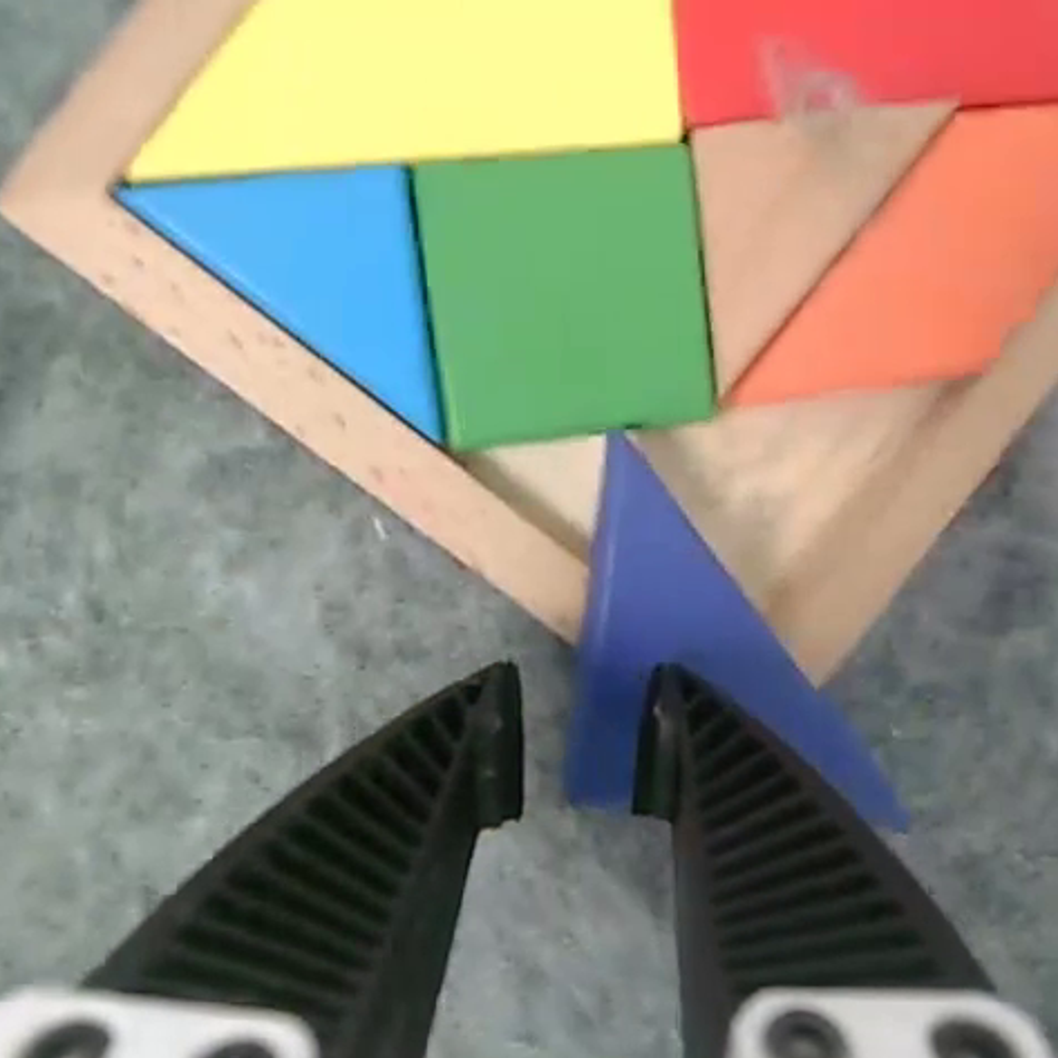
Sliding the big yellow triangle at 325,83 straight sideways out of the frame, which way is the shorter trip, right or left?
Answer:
Left
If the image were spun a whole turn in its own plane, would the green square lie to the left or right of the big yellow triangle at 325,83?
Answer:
Right
